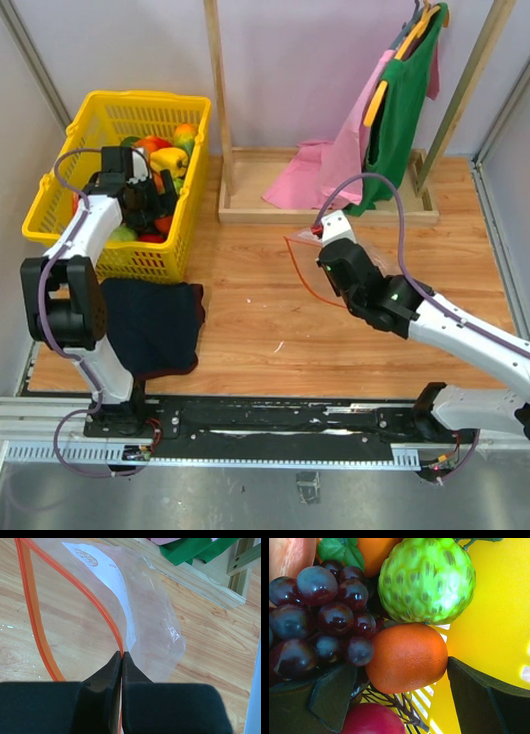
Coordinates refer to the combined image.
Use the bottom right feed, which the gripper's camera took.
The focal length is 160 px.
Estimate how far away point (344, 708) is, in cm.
11.7
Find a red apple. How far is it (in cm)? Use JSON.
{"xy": [373, 719], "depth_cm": 14.9}
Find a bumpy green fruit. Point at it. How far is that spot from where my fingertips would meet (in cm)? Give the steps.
Where the fingertips would meet: at (401, 657), depth: about 14.9 cm
Bumpy green fruit: at (426, 579), depth: about 10.2 cm
Forward = object depth - fingertip depth = 10.2 - 14.9 = -4.7 cm
Right of the fingertips: about 1.6 cm
Down from the fingertips: about -5.6 cm
Distance = sqrt(forward^2 + right^2 + down^2) = sqrt((-4.7)^2 + 1.6^2 + (-5.6)^2) = 7.5 cm
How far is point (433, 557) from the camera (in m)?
0.102
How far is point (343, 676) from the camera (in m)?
0.115
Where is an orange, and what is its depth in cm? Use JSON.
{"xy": [408, 656], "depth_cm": 12.2}
